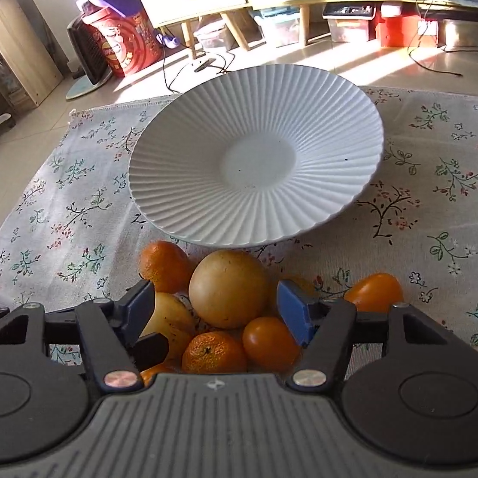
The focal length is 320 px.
In 'from the camera, the smooth orange fruit at (271, 343) is on the ___ of the oval orange fruit at (376, 291)', which option is correct, left or right? left
If the picture were mirrored top-to-bottom, would the mandarin at (213, 351) then sit nearer the top edge than the rough orange at (164, 266)? yes
In standard pixel coordinates, does the oval orange fruit at (376, 291) have a smaller x-coordinate than the mandarin at (213, 351)? no
Is the list [the smooth orange fruit at (271, 343), the rough orange at (164, 266)] already sorted by image x from largest to smallest, with x growing rightward? yes
